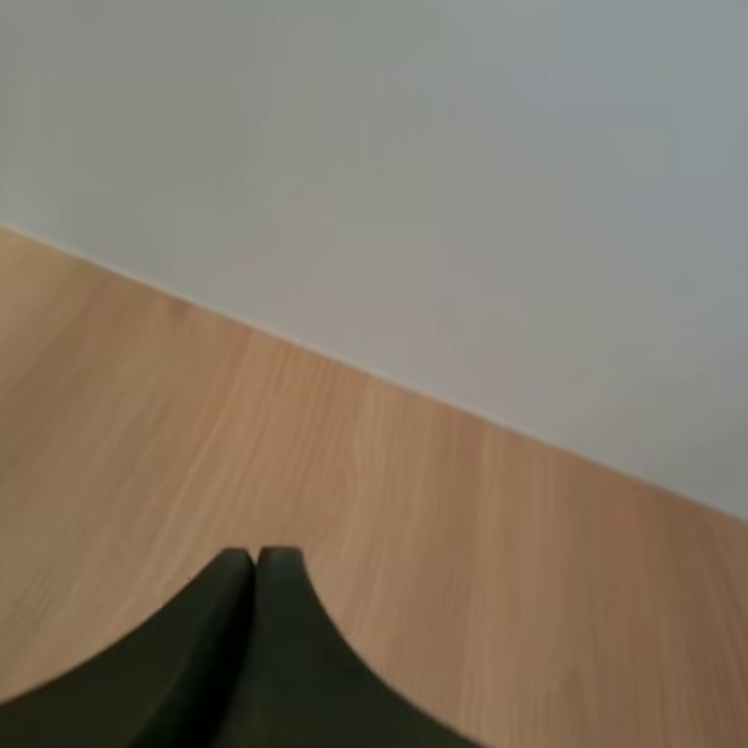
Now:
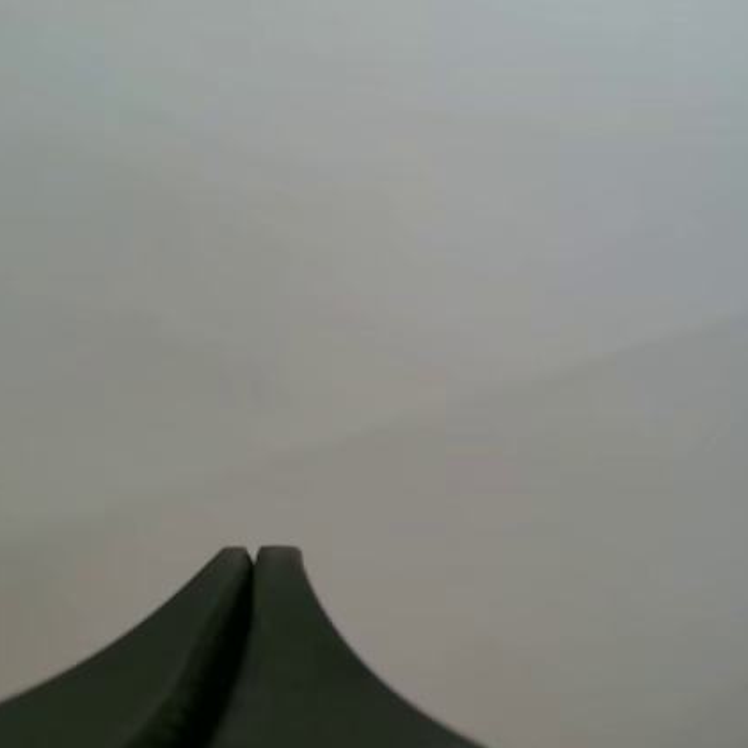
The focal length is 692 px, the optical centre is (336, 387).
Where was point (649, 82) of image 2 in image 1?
out of view
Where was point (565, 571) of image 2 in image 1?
out of view
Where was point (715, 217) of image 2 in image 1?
out of view
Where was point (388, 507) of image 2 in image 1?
out of view
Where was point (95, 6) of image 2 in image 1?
out of view
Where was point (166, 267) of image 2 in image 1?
out of view
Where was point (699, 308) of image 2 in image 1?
out of view
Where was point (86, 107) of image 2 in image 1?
out of view
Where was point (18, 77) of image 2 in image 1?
out of view
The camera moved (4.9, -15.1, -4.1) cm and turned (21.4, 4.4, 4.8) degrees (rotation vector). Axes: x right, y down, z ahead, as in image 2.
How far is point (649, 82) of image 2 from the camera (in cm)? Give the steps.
In image 1: out of view, so can't triangulate
Estimated depth ≈ 28.6 cm
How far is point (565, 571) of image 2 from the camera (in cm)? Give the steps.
In image 1: out of view, so can't triangulate
Estimated depth ≈ 36.6 cm
